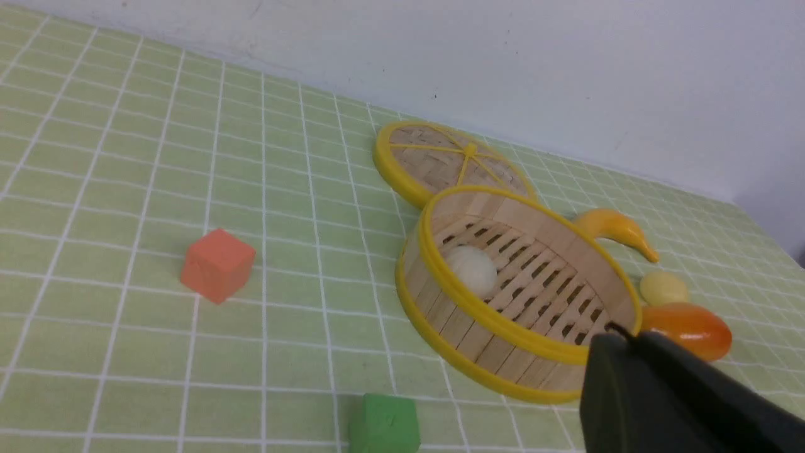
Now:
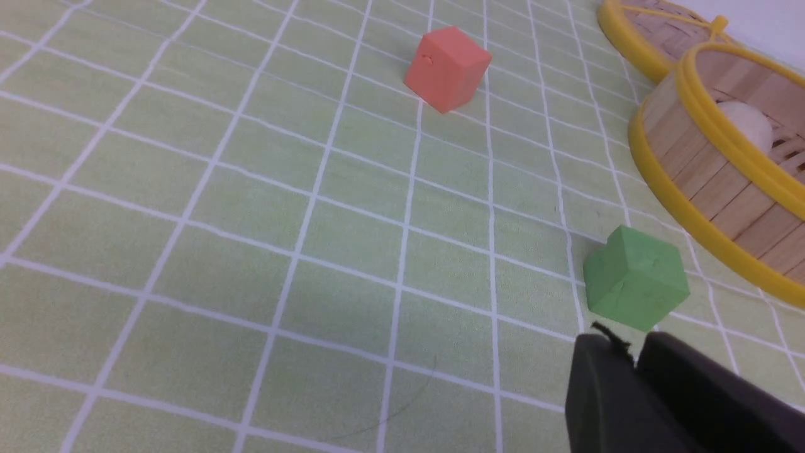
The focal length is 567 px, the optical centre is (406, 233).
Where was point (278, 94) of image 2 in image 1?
[51, 334]
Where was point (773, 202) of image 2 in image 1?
[493, 334]
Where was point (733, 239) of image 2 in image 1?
[474, 361]
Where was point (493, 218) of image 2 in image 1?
[265, 403]
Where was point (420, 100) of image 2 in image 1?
[196, 296]
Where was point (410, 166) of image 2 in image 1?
[185, 373]
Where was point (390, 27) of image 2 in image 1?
[168, 223]
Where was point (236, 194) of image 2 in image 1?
out of view
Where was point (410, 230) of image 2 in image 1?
[184, 442]
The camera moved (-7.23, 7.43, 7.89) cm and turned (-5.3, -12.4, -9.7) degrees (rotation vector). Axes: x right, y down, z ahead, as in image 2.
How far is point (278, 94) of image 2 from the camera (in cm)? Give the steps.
Same point in image 1: (51, 334)
Lens distortion: small
Without the rotation = (51, 334) rotated by (5.3, 12.4, 9.7) degrees = (199, 228)
Disparity in y = 228 - 94 = 134 px
Pixels from centre = 228 - 233 = -5 px
Depth = (focal length × move down - pixels from centre × move ahead) / disparity = (567 × 7.43 - (-5) × 7.89) / 134 = (4212.81 - (-39.45)) / 134 = 4252.26 / 134 = 31.7 cm
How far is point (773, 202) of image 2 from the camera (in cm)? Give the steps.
Same point in image 1: (493, 334)
Lens distortion: small
Without the rotation = (493, 334) rotated by (5.3, 12.4, 9.7) degrees = (607, 309)
Disparity in x = 607 - 773 = -166 px
Pixels from centre = 607 - 406 = 201 px
Depth = (focal length × move right - pixels from centre × move ahead) / disparity = (567 × (-7.23) - 201 × 7.89) / (-166) = (-4099.41 - 1585.89) / (-166) = -5685.3 / (-166) = 34.2 cm
